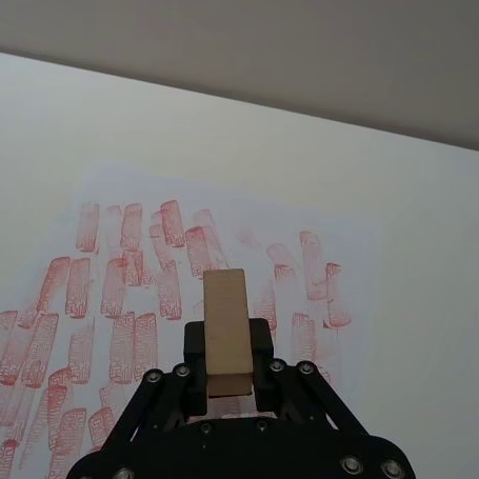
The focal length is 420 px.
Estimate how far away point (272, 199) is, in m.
0.292
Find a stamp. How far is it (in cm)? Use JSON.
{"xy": [226, 308], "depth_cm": 16.5}
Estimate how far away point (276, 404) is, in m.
0.146
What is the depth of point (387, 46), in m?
0.291
